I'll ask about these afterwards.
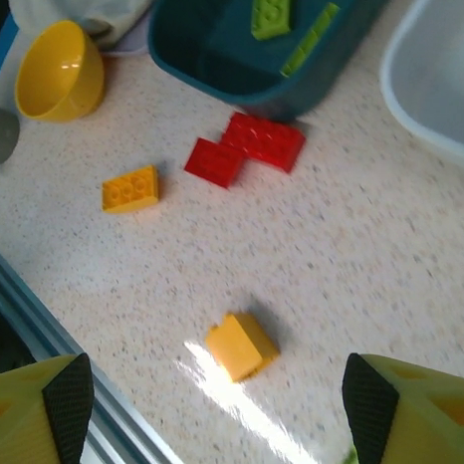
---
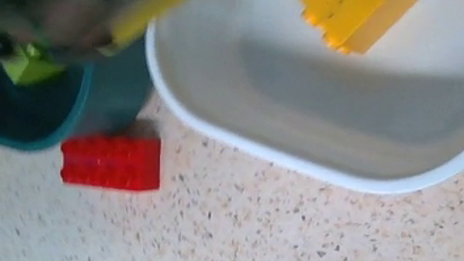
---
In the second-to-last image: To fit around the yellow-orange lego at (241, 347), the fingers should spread 4.1 cm.
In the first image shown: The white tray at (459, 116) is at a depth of 25.2 cm.
